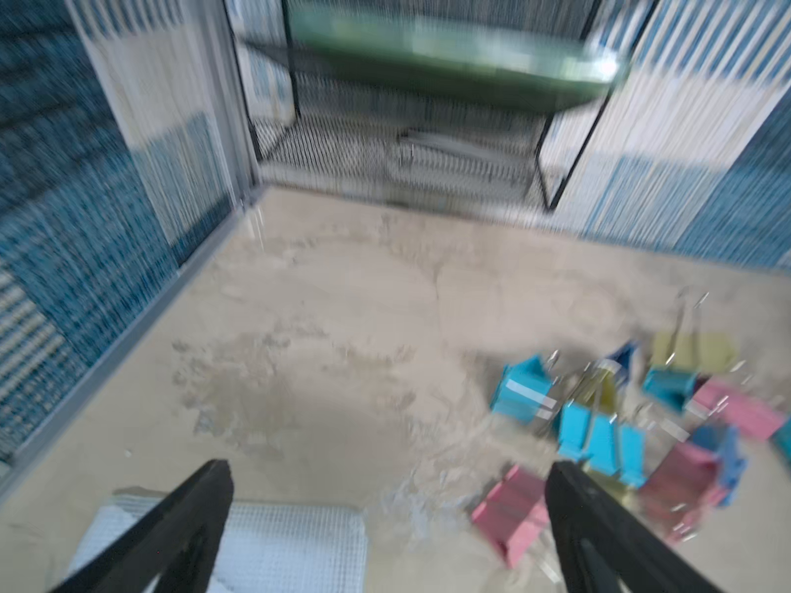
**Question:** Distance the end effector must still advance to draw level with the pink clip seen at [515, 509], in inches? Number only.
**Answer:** 2.6

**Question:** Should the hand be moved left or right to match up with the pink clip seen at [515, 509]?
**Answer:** right

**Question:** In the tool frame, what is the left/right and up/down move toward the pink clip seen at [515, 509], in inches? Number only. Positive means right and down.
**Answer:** (3.0, 4.9)

